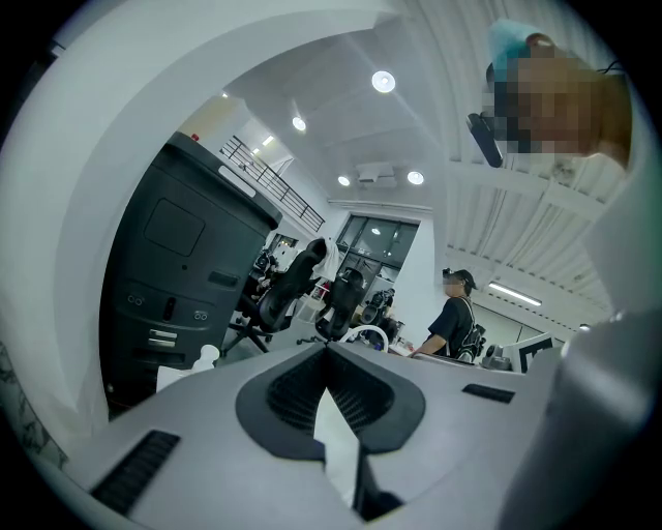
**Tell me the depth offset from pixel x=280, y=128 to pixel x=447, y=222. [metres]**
-2.70 m, approximately.

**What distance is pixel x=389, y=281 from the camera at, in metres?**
I'd say 5.04 m.

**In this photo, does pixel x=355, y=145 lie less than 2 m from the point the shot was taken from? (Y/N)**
N

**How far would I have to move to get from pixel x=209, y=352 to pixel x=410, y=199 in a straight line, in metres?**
Somewhere around 6.20 m.

